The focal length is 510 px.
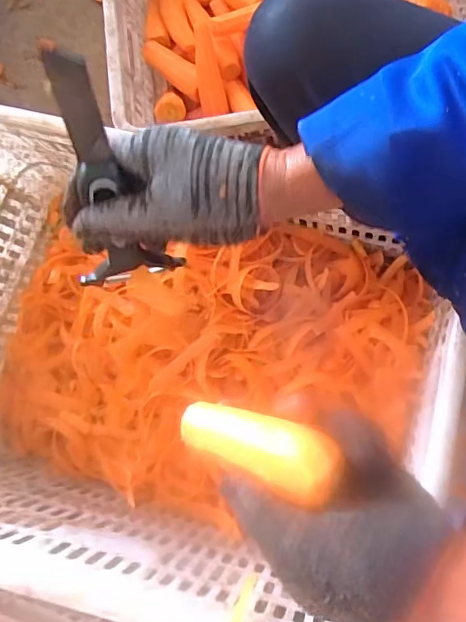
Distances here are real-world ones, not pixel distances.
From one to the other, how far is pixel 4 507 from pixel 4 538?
0.293ft

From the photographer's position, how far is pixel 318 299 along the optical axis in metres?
0.66

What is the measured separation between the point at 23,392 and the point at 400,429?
0.54 metres

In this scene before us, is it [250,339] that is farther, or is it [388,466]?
[250,339]

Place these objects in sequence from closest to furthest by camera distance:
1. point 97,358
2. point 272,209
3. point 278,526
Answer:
1. point 278,526
2. point 272,209
3. point 97,358

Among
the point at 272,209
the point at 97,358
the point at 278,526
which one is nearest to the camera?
the point at 278,526

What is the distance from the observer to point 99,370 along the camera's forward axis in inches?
30.10

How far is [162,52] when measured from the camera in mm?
735

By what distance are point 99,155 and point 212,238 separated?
89 mm

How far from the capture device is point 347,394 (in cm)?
65.1

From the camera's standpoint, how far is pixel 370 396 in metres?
0.64

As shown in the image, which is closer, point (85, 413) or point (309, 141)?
point (309, 141)

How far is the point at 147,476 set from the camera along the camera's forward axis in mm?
743

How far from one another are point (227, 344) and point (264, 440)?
1.209ft

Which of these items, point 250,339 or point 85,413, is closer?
point 250,339

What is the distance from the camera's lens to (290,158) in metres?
0.33

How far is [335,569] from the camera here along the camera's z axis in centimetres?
28.0

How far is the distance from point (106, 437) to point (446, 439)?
474 mm

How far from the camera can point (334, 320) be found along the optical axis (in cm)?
65.8

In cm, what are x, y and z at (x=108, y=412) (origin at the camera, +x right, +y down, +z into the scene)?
(-14.9, 12.0, 77.2)

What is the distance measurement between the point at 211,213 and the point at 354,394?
1.314 ft

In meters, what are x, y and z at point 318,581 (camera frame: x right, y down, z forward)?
(0.048, 0.130, 0.285)

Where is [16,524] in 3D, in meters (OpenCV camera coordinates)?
(-0.200, 0.198, 0.628)
